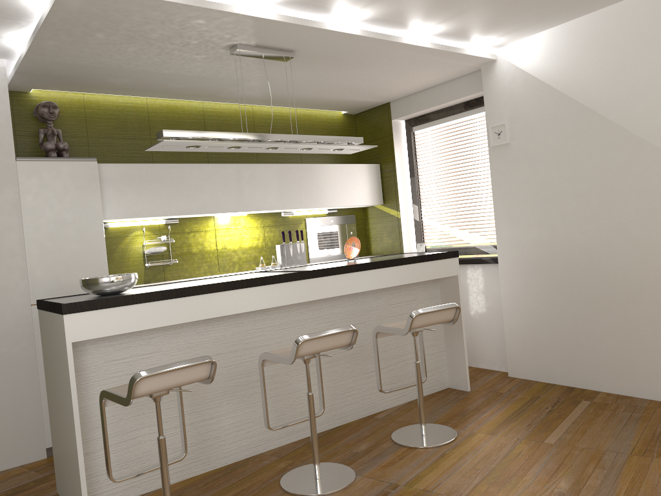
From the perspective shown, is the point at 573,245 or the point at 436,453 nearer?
the point at 436,453

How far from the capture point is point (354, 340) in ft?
10.2

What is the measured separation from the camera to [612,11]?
13.0 ft

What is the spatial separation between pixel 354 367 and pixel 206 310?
4.46 ft

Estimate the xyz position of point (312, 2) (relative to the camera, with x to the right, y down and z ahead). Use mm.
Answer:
(-111, -1478, 3453)

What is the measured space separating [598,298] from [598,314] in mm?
115

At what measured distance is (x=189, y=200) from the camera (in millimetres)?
4801

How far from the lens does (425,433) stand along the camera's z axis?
368 centimetres

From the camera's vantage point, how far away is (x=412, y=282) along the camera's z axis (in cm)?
426

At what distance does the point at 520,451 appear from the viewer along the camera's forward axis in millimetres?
3305

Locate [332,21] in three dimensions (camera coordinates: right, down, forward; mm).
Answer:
(11, -1496, 3785)

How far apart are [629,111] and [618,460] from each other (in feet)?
7.55

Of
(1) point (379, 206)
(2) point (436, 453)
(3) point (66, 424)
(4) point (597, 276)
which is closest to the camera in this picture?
(3) point (66, 424)

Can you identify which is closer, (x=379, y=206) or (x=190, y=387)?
(x=190, y=387)

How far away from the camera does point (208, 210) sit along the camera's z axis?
4.90 metres

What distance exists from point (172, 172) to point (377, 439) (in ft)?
8.74

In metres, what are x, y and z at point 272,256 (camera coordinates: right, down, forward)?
(-0.58, 0.08, 5.65)

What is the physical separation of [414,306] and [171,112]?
2.72 m

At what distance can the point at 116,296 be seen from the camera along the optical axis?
121 inches

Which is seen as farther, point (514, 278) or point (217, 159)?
point (217, 159)

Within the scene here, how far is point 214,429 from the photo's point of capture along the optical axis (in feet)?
11.4

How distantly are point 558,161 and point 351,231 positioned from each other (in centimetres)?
246

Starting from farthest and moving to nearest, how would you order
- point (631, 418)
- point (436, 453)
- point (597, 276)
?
point (597, 276)
point (631, 418)
point (436, 453)
